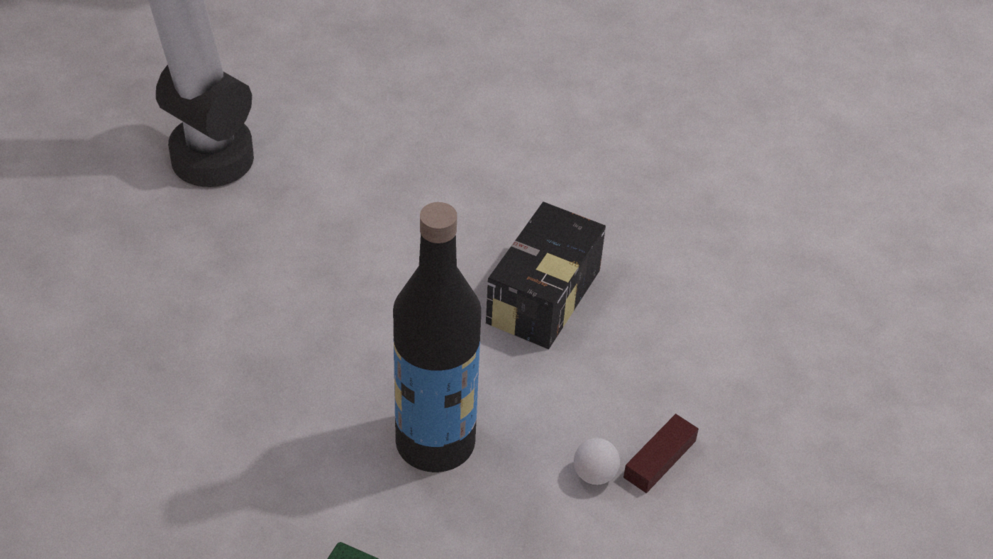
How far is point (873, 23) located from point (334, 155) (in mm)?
714

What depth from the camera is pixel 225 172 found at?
1623 mm

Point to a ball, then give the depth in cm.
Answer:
[596, 461], 136.0 cm

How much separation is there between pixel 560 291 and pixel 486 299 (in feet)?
0.26

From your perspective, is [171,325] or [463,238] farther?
[463,238]

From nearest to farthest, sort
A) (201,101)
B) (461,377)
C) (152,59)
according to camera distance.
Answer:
1. (461,377)
2. (201,101)
3. (152,59)

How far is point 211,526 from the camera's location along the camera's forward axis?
1.34m

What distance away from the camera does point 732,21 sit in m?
1.87

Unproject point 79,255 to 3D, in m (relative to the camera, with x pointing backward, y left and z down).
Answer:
(-1.561, 0.437, -0.026)

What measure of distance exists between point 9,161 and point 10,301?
0.21m

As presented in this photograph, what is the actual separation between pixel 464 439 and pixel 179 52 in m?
0.49

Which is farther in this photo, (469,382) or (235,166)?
(235,166)

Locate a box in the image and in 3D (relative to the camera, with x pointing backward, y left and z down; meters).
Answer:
[545, 274], at (-1.473, -0.048, -0.005)

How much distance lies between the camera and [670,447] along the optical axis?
139.6cm

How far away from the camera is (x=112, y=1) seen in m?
1.85

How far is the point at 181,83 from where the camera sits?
1546 mm

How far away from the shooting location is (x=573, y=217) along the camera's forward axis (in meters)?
1.53

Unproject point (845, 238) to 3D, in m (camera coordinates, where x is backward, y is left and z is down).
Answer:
(-1.621, -0.379, -0.044)

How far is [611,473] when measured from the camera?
1.37m
